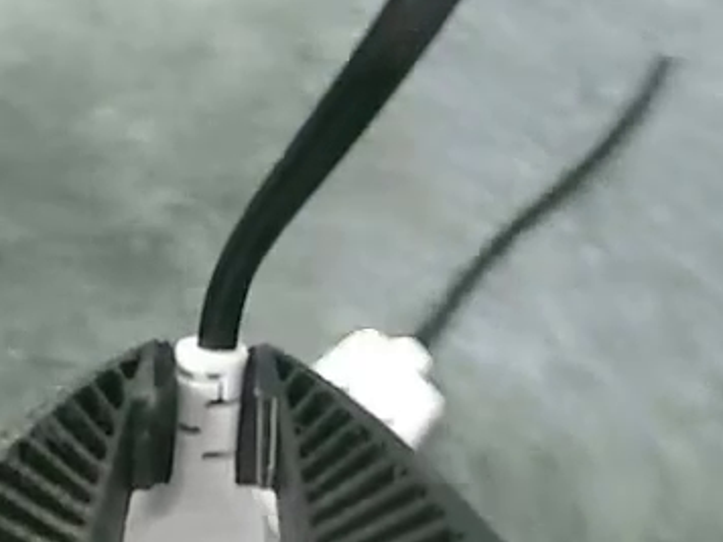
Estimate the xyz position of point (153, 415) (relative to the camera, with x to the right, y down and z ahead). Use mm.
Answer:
(-25, 18, 111)

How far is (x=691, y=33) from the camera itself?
301 millimetres

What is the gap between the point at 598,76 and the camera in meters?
0.289

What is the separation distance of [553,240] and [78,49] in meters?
0.151

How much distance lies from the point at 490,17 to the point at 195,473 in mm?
203

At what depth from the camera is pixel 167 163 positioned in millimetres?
263

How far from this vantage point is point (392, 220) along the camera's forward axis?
0.269m

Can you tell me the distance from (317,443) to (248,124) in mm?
180

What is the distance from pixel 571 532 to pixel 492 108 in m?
0.119

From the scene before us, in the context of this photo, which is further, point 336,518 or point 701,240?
point 701,240

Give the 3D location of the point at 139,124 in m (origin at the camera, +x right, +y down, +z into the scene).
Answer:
(-0.065, -0.043, 0.265)

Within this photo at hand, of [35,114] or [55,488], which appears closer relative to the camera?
[55,488]

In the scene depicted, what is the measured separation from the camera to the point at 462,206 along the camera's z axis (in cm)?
27.1

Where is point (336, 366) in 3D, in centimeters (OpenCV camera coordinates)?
(-0.7, 2.4, 23.7)

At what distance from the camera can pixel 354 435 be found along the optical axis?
0.358 ft

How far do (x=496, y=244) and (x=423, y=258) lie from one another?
2.1 cm

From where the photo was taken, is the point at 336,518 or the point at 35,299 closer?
the point at 336,518

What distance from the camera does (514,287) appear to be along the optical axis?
0.874ft

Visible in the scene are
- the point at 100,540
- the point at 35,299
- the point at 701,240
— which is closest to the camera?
the point at 100,540

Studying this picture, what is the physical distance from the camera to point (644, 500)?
26.1 centimetres

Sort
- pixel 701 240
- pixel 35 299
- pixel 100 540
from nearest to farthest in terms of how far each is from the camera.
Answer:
pixel 100 540 < pixel 35 299 < pixel 701 240

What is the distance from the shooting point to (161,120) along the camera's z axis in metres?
0.267

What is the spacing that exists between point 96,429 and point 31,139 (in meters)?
0.170
